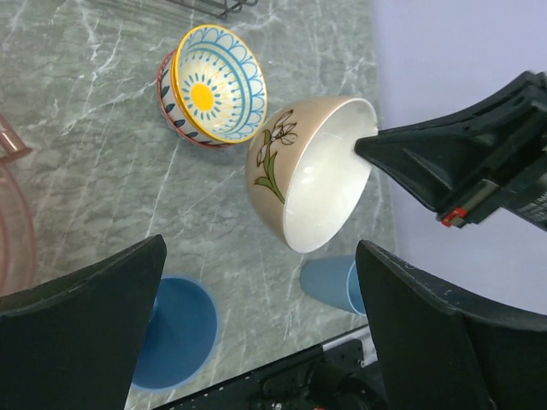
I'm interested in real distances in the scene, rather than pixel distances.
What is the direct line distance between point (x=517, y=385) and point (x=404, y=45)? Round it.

~0.73 m

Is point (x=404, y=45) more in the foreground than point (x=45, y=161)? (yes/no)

No

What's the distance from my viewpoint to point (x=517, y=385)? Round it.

~0.06 m

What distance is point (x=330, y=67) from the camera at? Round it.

~0.58 m

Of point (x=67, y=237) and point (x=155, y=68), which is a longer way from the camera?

Point (x=155, y=68)

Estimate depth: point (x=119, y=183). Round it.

~0.36 m

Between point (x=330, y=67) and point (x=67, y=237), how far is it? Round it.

~0.48 m

